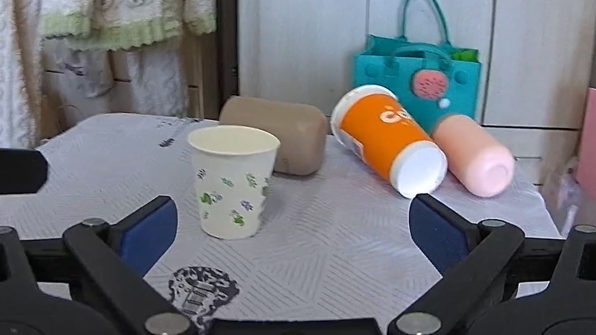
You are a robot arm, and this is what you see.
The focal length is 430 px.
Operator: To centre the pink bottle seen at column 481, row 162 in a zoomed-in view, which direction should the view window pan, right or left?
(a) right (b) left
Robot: a
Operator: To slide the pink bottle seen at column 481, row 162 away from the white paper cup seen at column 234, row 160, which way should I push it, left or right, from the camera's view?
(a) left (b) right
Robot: b
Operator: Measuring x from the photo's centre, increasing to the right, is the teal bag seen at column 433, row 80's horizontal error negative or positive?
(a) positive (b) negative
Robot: a
